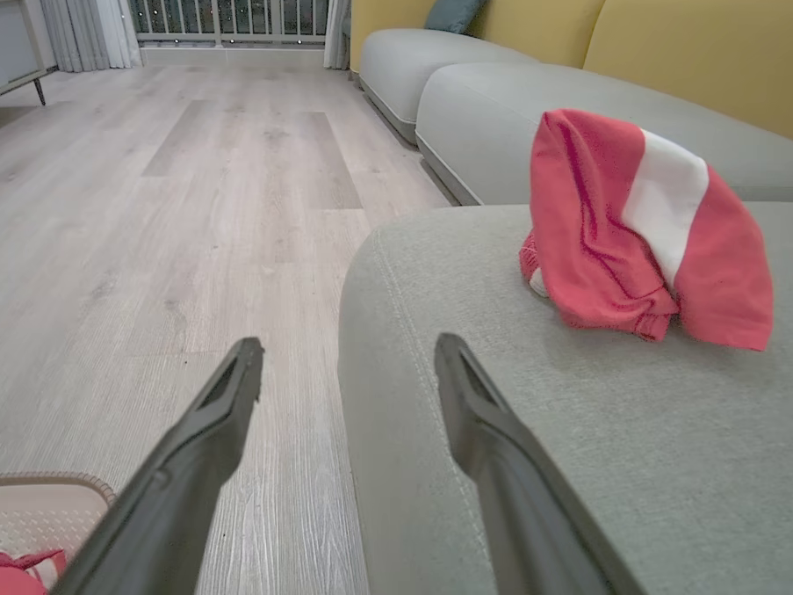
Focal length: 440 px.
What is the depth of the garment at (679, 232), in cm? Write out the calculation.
Physical size ~ 13.3 cm
Edges: (533, 215), (763, 243)
Size in pixels = sqrt((763 - 533)**2 + (243 - 215)**2) = 232 px
Depth = focal length * physical size / size in pixels = 440 * 13.3 / 232 = 25.2 cm
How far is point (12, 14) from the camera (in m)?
2.065
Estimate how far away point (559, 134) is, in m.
0.253
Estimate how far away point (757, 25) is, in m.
0.973
